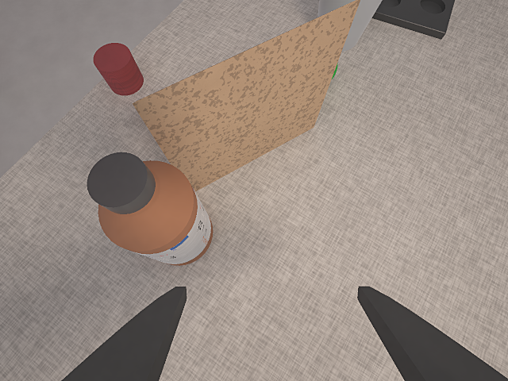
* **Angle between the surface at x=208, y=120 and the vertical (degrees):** 0
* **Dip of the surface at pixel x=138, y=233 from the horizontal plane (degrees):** 58
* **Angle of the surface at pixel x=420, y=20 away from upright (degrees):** 89
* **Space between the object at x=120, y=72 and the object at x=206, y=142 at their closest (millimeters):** 11
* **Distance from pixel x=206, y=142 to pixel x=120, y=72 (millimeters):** 152
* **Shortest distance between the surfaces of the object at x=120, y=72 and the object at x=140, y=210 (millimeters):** 143
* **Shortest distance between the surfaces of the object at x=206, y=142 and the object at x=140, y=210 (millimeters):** 8
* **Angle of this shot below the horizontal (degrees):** 70
